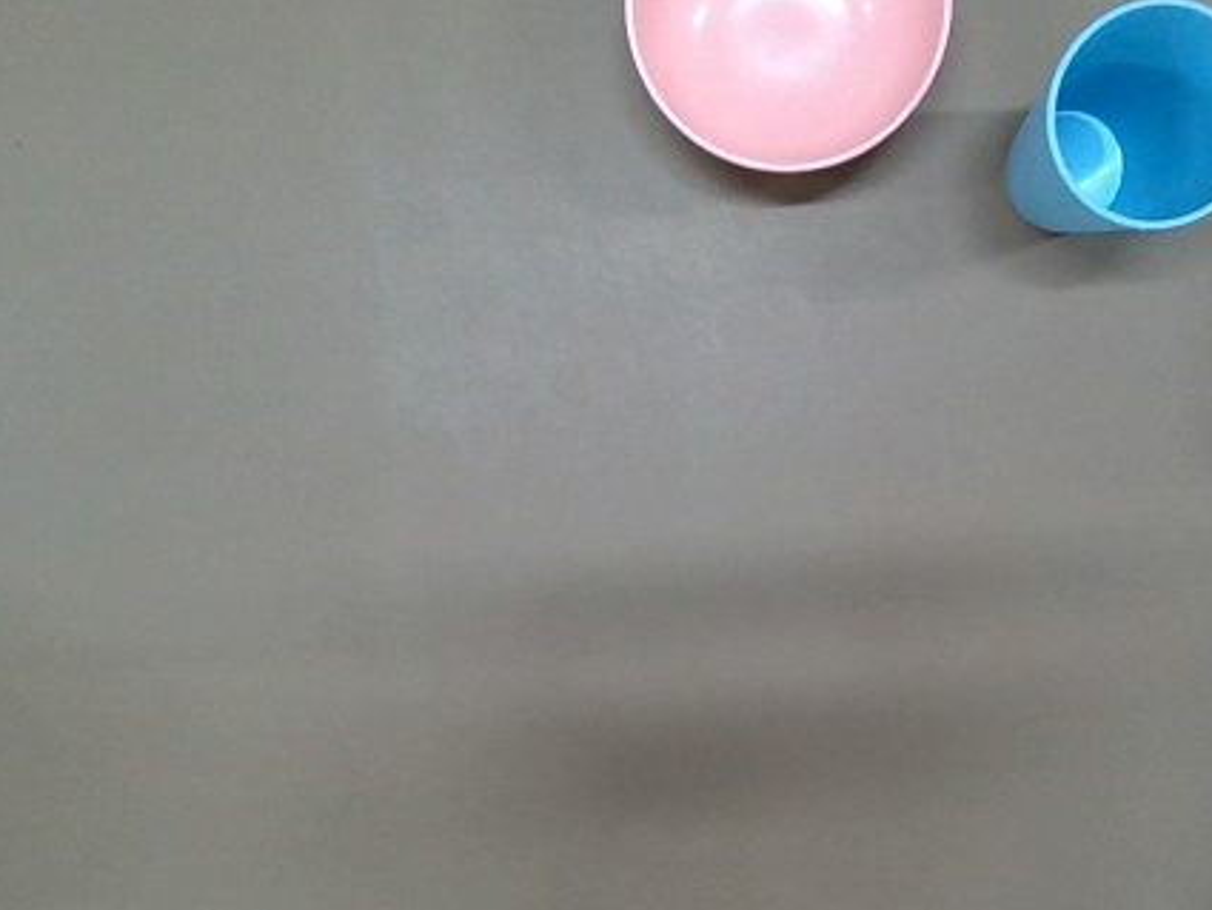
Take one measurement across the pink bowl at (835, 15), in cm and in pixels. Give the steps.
Real size ~ 13.4 cm
Endpoints: (625, 15), (951, 15)
Size in pixels = 951 - 625 = 326 px
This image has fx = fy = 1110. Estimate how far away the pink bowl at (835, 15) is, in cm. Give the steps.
Depth = focal length * real size / size in pixels = 1110 * 13.4 / 326 = 45.6 cm
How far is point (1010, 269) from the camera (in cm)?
51.9
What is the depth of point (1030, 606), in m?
0.540
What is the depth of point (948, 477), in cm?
53.2
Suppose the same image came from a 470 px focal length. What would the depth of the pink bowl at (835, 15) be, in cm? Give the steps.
Depth = focal length * real size / size in pixels = 470 * 13.4 / 326 = 19.3 cm
